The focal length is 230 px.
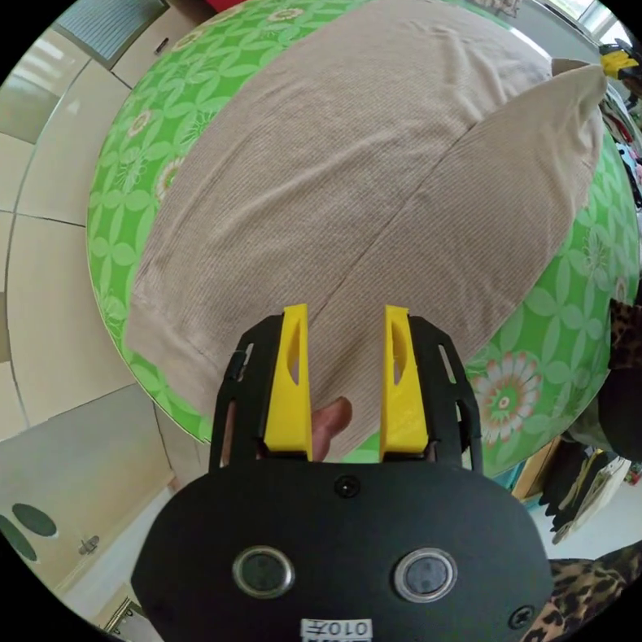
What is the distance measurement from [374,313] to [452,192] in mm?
140

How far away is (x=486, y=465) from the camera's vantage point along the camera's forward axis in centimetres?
21.1

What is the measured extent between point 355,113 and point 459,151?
11.7cm

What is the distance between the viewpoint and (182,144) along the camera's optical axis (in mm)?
205

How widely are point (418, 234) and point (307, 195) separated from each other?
107mm

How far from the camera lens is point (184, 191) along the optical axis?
202 millimetres

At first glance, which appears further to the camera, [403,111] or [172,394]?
[172,394]

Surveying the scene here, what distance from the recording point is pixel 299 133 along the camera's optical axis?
0.18 metres

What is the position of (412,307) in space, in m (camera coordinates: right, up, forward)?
(0.080, 0.012, 0.189)

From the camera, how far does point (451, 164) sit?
0.17 metres

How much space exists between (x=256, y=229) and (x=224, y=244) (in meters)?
0.04

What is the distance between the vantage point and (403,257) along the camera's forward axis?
0.18m

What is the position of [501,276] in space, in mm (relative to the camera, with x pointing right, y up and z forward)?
(175, 42, 176)

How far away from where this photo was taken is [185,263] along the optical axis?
20.8 centimetres

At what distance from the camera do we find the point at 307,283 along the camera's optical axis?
197 mm

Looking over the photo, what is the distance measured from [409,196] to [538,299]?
0.608ft

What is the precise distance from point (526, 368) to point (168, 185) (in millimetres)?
471

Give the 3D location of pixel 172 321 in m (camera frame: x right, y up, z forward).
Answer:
(-0.157, -0.001, 0.215)

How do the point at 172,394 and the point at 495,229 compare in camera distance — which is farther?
the point at 172,394

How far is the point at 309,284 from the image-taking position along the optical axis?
19.7 cm
